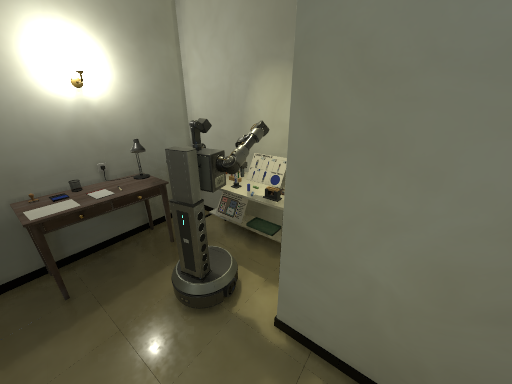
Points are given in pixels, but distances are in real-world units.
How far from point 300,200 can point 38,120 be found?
224.8 centimetres

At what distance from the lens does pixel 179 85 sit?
8.785 feet

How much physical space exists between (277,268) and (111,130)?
87.95 inches

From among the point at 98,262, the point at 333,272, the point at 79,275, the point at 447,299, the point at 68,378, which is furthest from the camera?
the point at 98,262

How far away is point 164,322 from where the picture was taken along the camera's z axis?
1.588 meters

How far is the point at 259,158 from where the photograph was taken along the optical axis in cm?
222.4

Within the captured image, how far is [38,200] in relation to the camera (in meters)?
1.769

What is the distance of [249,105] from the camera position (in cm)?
223.2

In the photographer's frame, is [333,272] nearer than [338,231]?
No

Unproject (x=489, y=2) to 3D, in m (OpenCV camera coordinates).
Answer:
(0.633, -0.514, 0.570)

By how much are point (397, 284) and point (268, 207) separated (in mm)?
1654

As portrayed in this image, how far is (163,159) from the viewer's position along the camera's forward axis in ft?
8.977

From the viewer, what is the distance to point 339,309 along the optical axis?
118.0 centimetres

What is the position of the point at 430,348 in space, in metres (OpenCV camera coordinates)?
(0.786, 0.705, 0.946)

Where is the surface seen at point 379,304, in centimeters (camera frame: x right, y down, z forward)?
(60.4, 55.0, 102.8)

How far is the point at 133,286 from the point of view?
190.0 cm

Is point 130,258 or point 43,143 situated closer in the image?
point 43,143

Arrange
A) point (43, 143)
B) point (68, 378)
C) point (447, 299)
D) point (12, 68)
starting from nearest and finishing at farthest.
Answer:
point (447, 299), point (68, 378), point (12, 68), point (43, 143)

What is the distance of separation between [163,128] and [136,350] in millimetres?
2261

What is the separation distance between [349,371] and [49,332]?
81.33 inches

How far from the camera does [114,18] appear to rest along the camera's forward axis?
2002mm

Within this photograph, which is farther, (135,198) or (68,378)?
(135,198)

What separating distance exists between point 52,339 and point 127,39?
8.719 ft
